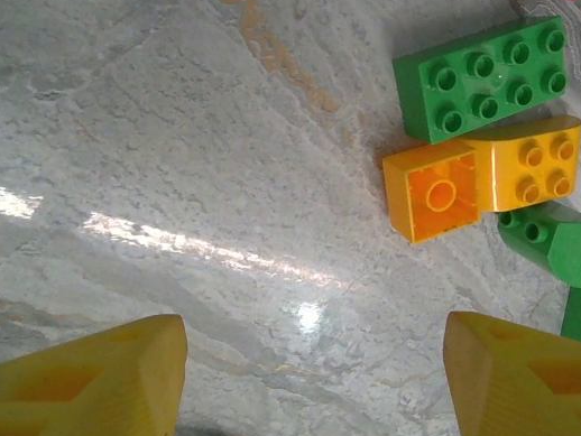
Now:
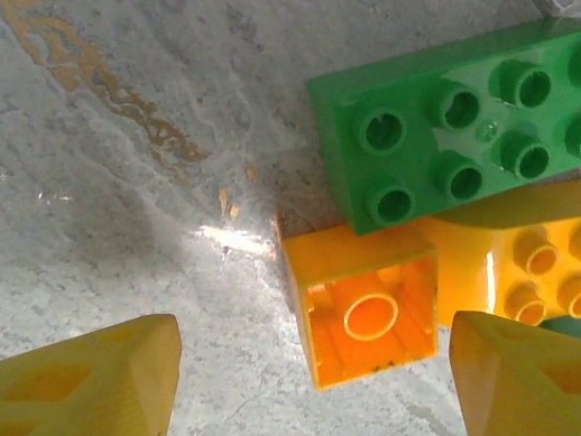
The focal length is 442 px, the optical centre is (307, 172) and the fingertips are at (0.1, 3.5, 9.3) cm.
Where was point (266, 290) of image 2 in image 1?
[368, 196]
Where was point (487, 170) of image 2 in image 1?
[500, 101]
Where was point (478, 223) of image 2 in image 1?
[496, 138]
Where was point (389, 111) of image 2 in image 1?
[449, 68]
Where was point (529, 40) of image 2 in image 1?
[514, 29]
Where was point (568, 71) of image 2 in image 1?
[537, 43]
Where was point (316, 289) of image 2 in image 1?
[413, 174]
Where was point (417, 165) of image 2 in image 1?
[464, 98]
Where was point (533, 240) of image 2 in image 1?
[528, 145]
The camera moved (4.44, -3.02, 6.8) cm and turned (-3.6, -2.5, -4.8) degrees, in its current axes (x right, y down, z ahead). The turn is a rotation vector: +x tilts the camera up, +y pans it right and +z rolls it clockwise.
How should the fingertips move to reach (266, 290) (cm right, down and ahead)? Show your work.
Match in image 1: (368, 196)
Lens distortion: small
Corrected for the turn = (368, 196) rotated by (3.6, 2.5, 4.8) degrees = (387, 174)
Disparity in x = 387 - 266 = 121 px
Pixels from centre = 387 - 307 = 80 px
Depth = (focal length * move right - pixels from centre * move ahead) / disparity = (442 * 4.44 - 80 * 6.8) / 121 = (1962.48 - 544) / 121 = 1418.48 / 121 = 11.7 cm
Right of the camera = (x - centre x) * depth / focal length = (266 - 307) * 11.7 / 442 = -1.1 cm
Down from the camera = (y - centre y) * depth / focal length = (290 - 172) * 11.7 / 442 = 3.1 cm
From the fingertips = (right, down, depth) - fingertips = (-1.1, 3.1, 11.7) - (0.1, 3.5, 9.3) = (-1.2, -0.4, 2.4) cm
Between the fingers? no
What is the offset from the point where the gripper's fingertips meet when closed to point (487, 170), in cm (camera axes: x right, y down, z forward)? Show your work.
Match in image 1: (500, 101)
Lens distortion: small
Corrected for the turn = (500, 101) rotated by (3.6, 2.5, 4.8) degrees = (532, 88)
Disparity in y = 88 - 170 = -82 px
Pixels from centre = 88 - 172 = -84 px
Depth = (focal length * move down - pixels from centre * move ahead) / disparity = (442 * (-3.02) - (-84) * 6.8) / (-82) = (-1334.84 - (-571.2)) / (-82) = -763.64 / (-82) = 9.3 cm
Right of the camera = (x - centre x) * depth / focal length = (487 - 307) * 9.3 / 442 = 3.8 cm
Down from the camera = (y - centre y) * depth / focal length = (170 - 172) * 9.3 / 442 = 0.0 cm
From the fingertips = (right, down, depth) - fingertips = (3.8, 0.0, 9.3) - (0.1, 3.5, 9.3) = (3.7, -3.5, 0.0) cm
Between the fingers? no
